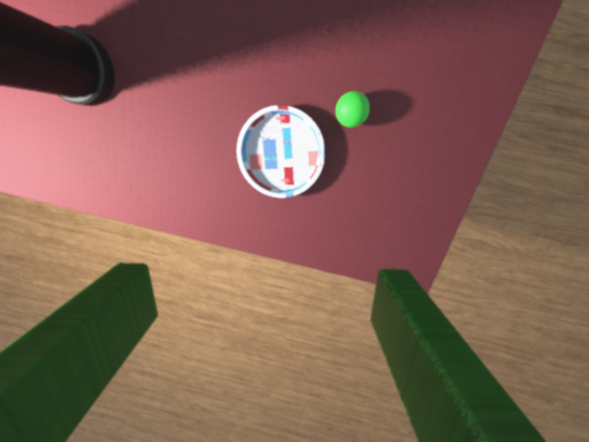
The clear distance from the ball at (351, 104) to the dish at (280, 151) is 2.7 cm.
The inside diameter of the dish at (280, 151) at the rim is 10.8 cm.
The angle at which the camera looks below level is 72 degrees.
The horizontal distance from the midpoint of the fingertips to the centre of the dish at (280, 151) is 5.1 cm.
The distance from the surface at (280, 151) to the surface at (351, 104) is 10.9 cm.
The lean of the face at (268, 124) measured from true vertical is 89 degrees.
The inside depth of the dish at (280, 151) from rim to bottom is 1.5 cm.
